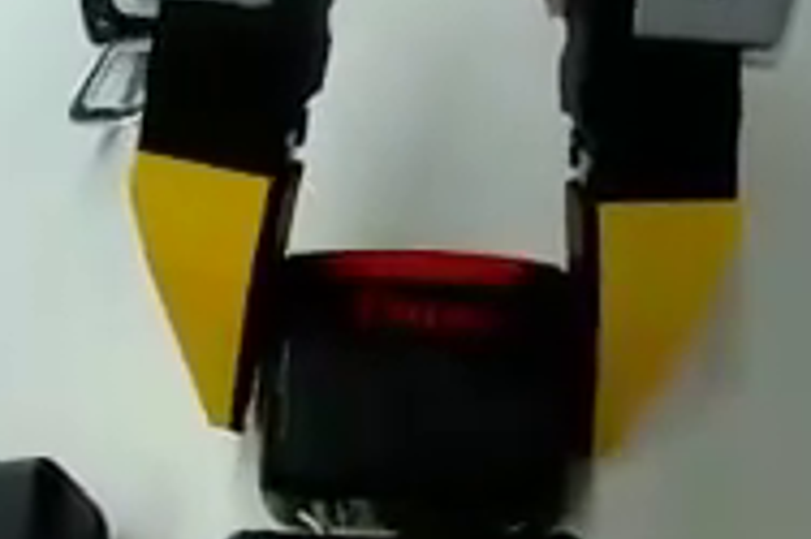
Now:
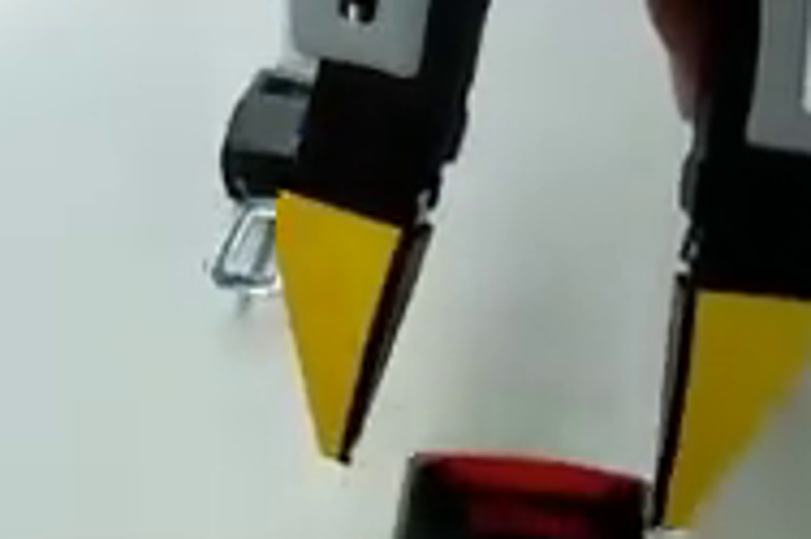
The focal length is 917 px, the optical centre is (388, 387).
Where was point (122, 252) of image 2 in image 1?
out of view
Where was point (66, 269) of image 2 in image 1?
out of view
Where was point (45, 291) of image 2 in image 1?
out of view
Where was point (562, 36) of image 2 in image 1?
out of view
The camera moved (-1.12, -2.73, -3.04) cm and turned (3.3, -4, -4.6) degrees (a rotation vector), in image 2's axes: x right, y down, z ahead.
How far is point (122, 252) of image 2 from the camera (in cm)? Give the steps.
Same point in image 1: out of view, so can't triangulate
Depth ≈ 26.3 cm
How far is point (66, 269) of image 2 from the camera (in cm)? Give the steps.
Same point in image 1: out of view, so can't triangulate
Depth ≈ 25.9 cm
